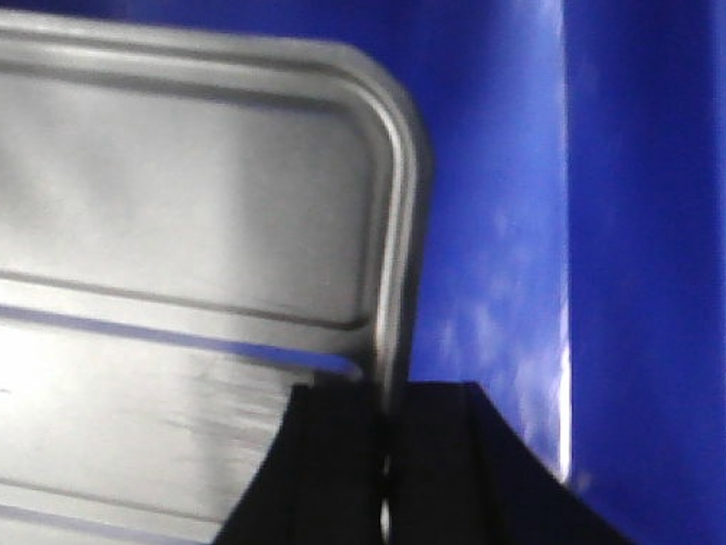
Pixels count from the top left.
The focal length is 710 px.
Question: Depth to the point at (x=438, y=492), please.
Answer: Somewhere near 90 mm.

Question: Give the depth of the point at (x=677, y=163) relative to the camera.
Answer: 241 mm, roughly.

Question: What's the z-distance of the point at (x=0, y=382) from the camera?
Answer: Around 134 mm.

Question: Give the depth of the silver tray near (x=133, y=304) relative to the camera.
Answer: I'd say 128 mm.

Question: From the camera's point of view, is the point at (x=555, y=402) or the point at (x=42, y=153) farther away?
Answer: The point at (x=555, y=402) is deeper.

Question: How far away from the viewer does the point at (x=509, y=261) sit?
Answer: It's 354 mm away.

